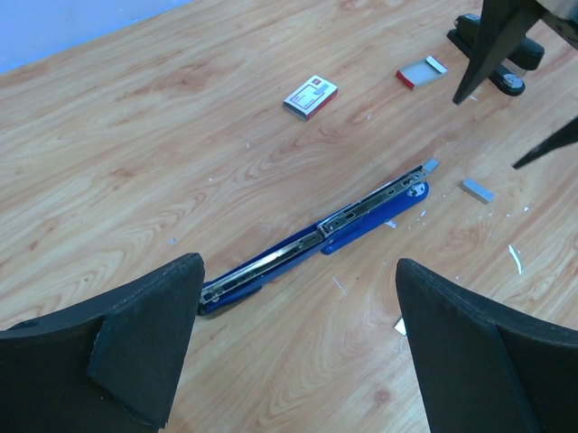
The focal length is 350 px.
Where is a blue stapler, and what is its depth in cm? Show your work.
Position in the image: (359, 216)
Edge pixels: (311, 225), (327, 255)
Span in the image = √((327 - 311)² + (255 - 225)²) = 34 px
True span ≈ 3.6 cm
Distance = focal length · true span / span in the image = 350 · 3.6 / 34 = 37.1 cm
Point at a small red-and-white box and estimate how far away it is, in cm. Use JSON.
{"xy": [316, 92], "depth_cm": 46.3}
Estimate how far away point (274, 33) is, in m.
0.536
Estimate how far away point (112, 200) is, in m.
0.380
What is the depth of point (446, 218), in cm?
39.5
